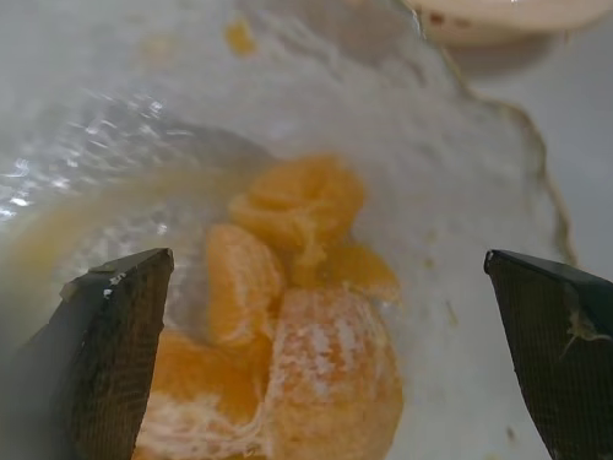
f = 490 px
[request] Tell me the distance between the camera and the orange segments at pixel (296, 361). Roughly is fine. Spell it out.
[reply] twelve centimetres
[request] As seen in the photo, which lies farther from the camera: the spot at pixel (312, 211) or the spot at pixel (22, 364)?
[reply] the spot at pixel (312, 211)
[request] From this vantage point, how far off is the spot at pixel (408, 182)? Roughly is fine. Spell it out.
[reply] fifteen centimetres
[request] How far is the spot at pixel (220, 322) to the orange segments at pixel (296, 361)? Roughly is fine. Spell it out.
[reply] two centimetres
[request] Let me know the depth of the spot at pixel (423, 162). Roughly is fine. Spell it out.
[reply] fifteen centimetres
